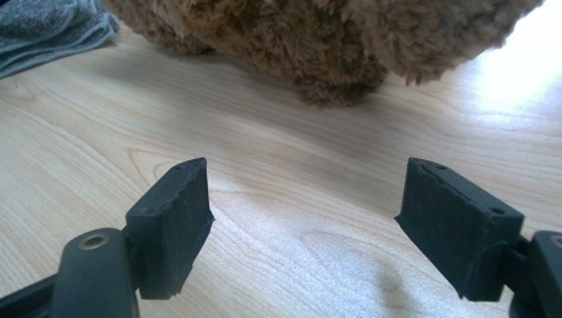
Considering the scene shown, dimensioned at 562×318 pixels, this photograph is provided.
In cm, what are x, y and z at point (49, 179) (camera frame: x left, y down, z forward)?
(14.4, 1.3, 17.8)

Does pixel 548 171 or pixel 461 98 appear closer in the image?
pixel 548 171

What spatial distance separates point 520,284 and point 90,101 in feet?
0.933

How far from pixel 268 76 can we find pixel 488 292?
0.654ft

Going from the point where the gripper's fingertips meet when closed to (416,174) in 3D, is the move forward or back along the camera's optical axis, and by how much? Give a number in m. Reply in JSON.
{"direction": "back", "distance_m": 0.023}

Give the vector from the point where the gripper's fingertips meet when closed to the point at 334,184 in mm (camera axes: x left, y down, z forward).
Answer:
(-20, 7, 39)

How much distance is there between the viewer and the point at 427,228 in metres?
0.085

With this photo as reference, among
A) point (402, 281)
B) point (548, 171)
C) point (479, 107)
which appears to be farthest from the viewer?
point (479, 107)

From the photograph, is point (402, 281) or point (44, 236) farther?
point (44, 236)

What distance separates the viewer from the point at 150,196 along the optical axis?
2.82 inches

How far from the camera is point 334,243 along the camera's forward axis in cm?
12.8

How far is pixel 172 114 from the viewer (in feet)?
0.692

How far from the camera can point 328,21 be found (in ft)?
0.485

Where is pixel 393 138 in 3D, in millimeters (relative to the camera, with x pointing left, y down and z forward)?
(-66, -12, 169)

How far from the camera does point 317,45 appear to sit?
15.9 cm

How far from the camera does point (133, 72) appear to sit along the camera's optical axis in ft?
0.871

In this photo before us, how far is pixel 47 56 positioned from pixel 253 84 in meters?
0.246

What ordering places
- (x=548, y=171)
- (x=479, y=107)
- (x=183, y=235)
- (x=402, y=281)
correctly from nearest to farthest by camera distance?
1. (x=183, y=235)
2. (x=402, y=281)
3. (x=548, y=171)
4. (x=479, y=107)

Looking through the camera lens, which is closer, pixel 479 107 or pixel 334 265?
pixel 334 265

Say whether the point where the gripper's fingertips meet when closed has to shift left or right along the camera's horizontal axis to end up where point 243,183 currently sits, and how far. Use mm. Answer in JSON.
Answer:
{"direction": "left", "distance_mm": 29}

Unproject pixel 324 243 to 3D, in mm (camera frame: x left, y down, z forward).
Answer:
(-20, 38, 129)

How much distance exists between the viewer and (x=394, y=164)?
0.509 ft

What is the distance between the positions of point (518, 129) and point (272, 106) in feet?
0.487

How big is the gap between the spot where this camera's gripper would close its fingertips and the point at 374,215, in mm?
47

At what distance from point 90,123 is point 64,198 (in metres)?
0.072

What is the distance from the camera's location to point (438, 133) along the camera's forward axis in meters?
0.168

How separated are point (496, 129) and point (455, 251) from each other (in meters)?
0.127
